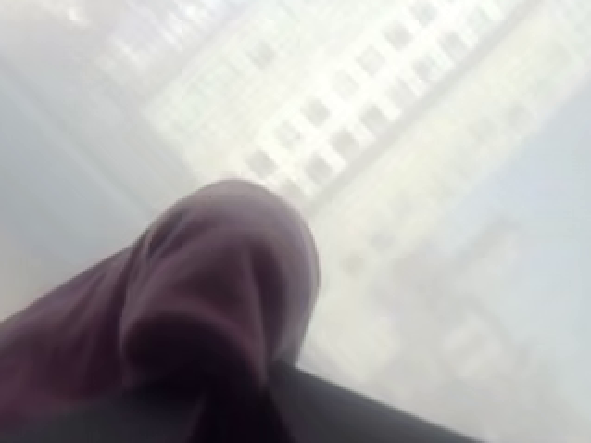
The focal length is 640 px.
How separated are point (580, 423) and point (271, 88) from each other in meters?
0.416

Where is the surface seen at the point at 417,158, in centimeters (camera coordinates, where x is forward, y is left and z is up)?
(47.7, -9.3, 4.7)

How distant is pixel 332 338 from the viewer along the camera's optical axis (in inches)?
20.03

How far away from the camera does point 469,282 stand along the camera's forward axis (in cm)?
50.2

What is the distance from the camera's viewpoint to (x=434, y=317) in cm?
50.9

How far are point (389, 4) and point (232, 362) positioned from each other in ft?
1.355

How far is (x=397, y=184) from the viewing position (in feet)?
1.581

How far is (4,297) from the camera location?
48.3 cm

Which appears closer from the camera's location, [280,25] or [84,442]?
[84,442]

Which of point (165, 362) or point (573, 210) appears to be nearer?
point (165, 362)

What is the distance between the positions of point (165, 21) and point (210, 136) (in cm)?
9.2

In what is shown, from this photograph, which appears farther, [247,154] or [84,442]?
[247,154]

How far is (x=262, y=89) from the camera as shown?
462 mm

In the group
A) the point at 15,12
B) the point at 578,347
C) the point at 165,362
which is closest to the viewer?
the point at 165,362

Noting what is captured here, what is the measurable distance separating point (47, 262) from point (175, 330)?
0.439 metres

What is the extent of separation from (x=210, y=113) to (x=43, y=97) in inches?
5.14

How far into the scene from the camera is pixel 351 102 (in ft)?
1.528

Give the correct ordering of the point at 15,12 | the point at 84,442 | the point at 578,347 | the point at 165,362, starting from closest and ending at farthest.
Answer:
the point at 84,442, the point at 165,362, the point at 15,12, the point at 578,347

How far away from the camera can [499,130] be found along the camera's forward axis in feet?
1.549

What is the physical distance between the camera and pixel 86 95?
1.499ft

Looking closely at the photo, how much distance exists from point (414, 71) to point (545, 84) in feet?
0.353

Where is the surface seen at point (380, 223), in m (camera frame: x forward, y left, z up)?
(0.489, -0.066, -0.002)

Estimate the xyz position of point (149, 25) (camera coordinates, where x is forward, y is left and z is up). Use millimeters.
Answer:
(447, 107, 146)
